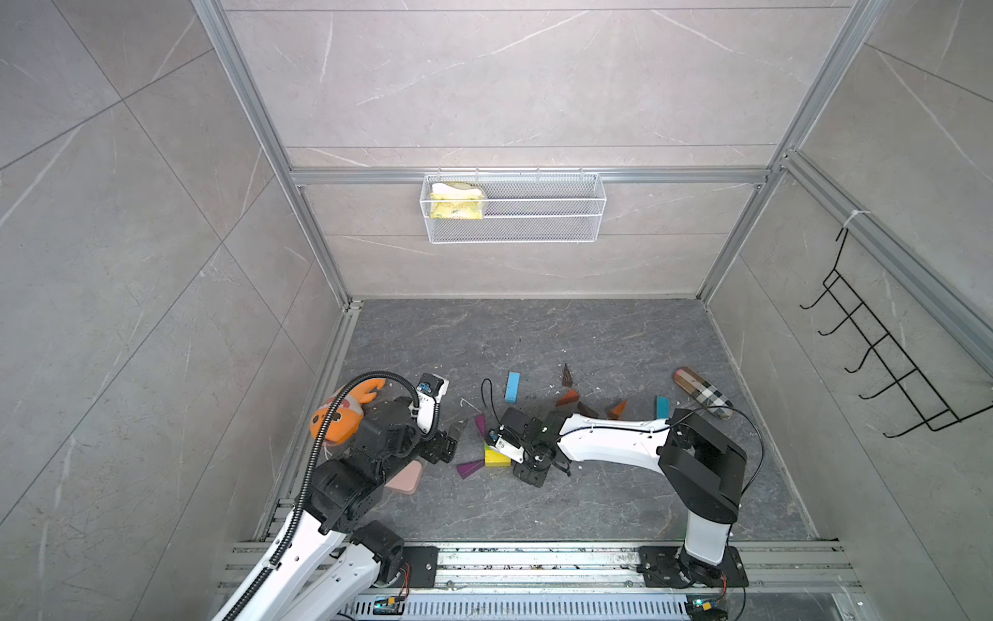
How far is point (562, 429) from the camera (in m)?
0.627
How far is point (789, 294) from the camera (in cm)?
92.5
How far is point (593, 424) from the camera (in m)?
0.585
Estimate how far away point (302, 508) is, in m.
0.457
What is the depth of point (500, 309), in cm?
120.8
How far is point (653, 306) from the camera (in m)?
1.215
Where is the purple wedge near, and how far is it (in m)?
(466, 469), 0.858 m
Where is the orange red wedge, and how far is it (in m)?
(572, 396), 0.971 m
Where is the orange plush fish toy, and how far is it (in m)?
(350, 412), 0.884 m
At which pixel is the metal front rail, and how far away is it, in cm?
(771, 567), 76.2 cm
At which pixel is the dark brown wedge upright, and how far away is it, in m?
(567, 381), 1.004 m
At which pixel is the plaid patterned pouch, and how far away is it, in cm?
(708, 397), 96.8 cm
